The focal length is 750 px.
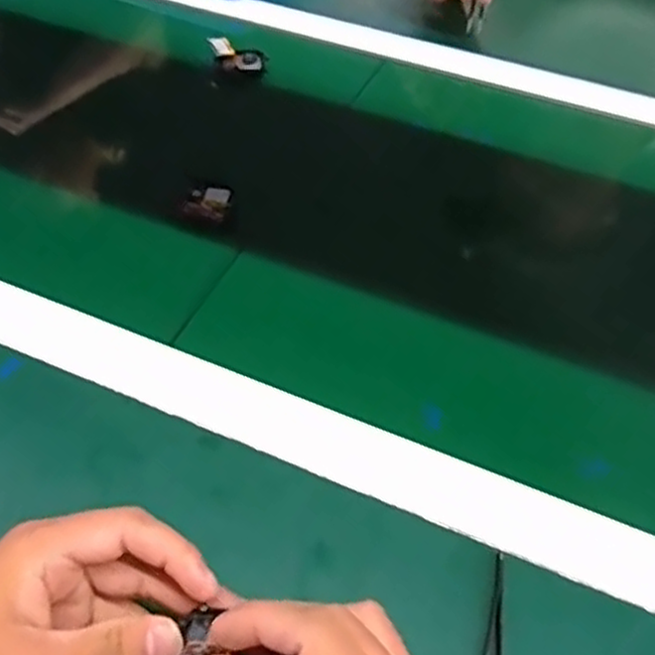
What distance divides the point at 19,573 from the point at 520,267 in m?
0.896

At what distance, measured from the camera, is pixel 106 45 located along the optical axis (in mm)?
1168

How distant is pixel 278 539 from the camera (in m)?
0.380

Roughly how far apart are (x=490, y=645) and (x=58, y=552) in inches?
7.67

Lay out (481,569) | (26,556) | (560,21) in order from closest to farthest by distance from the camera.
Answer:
(26,556), (481,569), (560,21)

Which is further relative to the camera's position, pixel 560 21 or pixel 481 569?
pixel 560 21

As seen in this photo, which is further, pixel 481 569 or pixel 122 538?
pixel 481 569

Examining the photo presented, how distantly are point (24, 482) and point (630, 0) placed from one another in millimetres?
831

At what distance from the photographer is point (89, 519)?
29.1 cm

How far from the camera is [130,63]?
1.206m

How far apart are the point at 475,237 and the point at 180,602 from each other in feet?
2.738

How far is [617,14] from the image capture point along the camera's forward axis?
2.863 ft

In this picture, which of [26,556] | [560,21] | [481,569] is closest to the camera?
[26,556]

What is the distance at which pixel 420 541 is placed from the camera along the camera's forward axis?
1.252 ft

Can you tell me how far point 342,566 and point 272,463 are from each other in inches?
2.55

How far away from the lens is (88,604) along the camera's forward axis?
310mm

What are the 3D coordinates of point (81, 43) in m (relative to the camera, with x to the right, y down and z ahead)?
(-0.394, -0.456, 1.154)

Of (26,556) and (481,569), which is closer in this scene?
(26,556)

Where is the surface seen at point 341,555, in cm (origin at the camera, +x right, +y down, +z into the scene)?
(0.6, 11.2, 37.7)

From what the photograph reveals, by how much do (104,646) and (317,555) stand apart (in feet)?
0.404

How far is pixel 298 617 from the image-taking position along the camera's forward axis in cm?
25.4

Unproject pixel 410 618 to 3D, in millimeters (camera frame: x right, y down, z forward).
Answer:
(38, 136, 358)

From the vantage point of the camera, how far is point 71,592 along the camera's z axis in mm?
299
